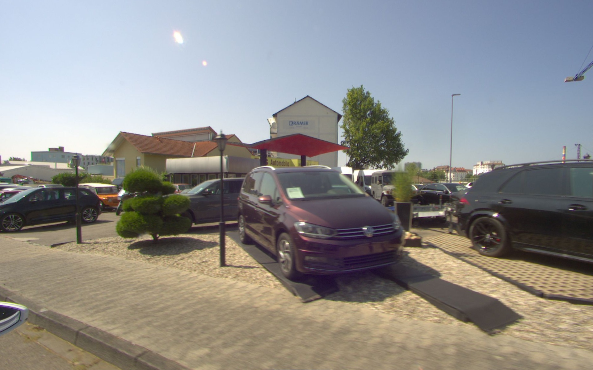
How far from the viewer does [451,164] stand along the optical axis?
31327 millimetres

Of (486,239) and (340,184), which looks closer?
(340,184)

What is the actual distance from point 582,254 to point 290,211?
4493 mm

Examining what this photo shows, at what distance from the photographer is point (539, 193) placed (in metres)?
5.14

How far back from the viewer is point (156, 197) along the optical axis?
21.3 ft

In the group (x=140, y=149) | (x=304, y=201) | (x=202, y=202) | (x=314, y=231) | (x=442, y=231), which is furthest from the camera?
(x=140, y=149)

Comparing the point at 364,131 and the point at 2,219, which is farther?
the point at 364,131

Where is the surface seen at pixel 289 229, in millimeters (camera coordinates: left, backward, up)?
(98, -4014, -493)

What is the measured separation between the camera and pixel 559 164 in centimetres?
526

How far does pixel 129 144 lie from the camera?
33.4 m

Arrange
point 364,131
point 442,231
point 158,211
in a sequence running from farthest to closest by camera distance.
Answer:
point 364,131 → point 442,231 → point 158,211

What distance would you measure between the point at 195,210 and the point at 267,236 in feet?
13.4

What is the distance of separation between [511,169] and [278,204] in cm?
461

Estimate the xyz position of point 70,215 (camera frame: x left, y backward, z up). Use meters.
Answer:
(9.44, -12.66, -0.99)

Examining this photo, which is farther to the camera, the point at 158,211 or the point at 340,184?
the point at 158,211

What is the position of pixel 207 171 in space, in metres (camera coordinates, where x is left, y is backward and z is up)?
(7.42, -25.22, 1.55)

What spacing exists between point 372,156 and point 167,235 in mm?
45412

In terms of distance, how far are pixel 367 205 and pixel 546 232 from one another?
3.08 metres

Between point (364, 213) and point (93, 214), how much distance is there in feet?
44.3

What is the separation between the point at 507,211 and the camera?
18.1 ft

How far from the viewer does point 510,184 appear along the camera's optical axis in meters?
5.79

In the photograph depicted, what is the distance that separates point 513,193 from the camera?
555 cm

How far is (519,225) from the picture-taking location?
537 centimetres
